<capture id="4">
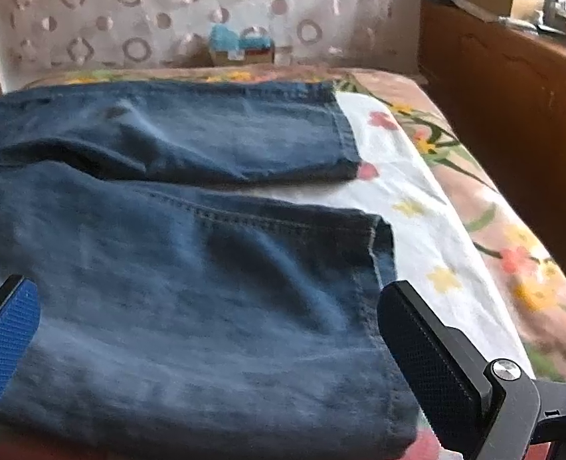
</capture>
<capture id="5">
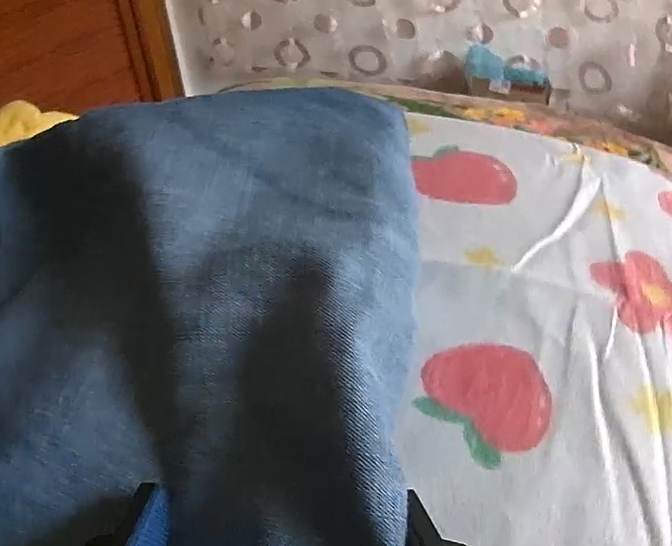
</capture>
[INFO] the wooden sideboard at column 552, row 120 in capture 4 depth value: 45.9 in.
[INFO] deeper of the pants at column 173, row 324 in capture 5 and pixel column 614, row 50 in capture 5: Pixel column 614, row 50 in capture 5.
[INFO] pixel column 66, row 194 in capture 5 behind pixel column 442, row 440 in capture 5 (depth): 1.8 in.
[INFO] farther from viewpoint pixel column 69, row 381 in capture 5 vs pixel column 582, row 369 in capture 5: Pixel column 582, row 369 in capture 5.
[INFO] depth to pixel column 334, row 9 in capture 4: 75.4 in.
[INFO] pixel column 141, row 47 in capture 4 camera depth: 76.4 in.
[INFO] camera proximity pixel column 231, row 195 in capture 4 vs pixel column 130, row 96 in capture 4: Pixel column 231, row 195 in capture 4.
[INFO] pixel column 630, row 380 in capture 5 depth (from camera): 6.1 in.
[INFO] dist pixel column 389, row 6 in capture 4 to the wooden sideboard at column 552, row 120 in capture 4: 46.8 in.
